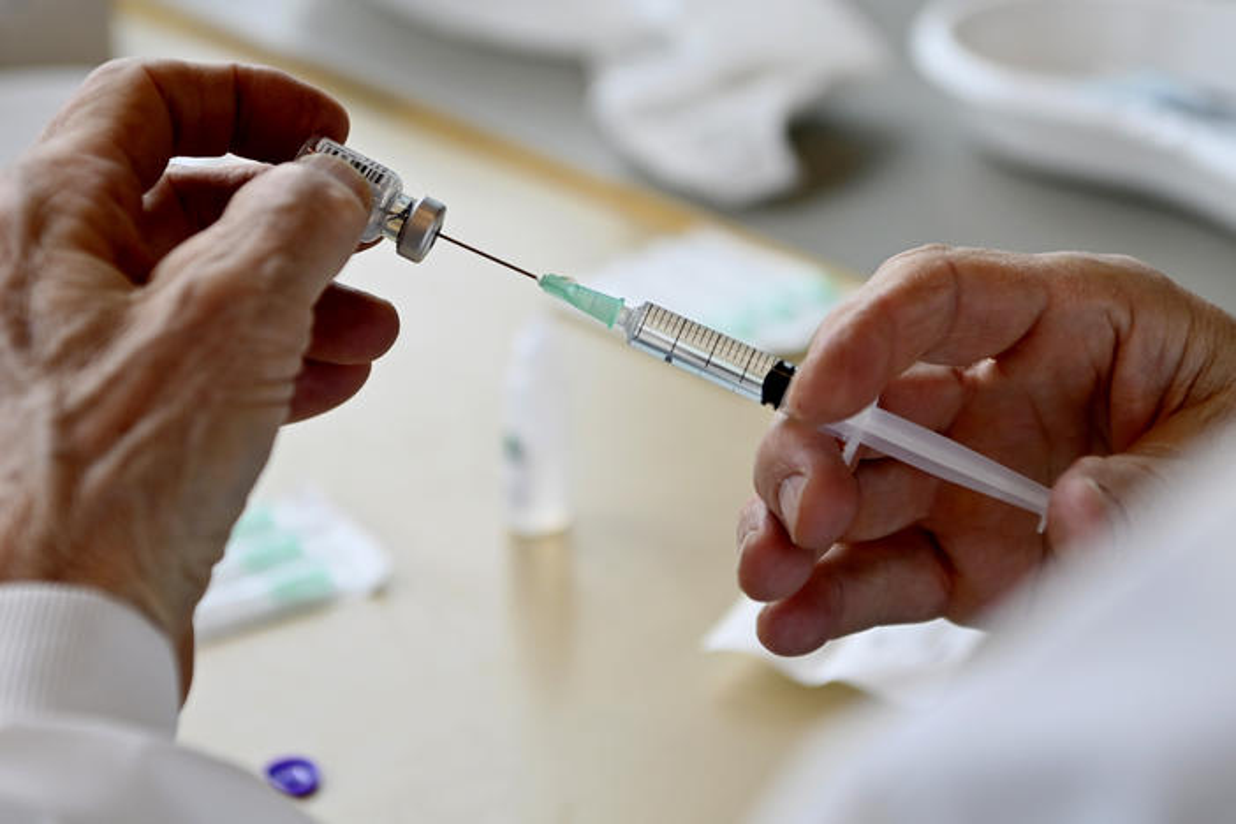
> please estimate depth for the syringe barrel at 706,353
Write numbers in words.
Five hundred twenty millimetres
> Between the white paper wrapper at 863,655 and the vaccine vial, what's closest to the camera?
The vaccine vial
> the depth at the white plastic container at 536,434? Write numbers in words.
Seven hundred nine millimetres
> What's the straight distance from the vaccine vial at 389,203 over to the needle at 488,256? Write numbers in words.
Fifty-five millimetres
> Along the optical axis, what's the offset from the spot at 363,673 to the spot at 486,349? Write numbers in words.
One hundred eighty millimetres
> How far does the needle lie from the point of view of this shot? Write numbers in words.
Five hundred forty-five millimetres
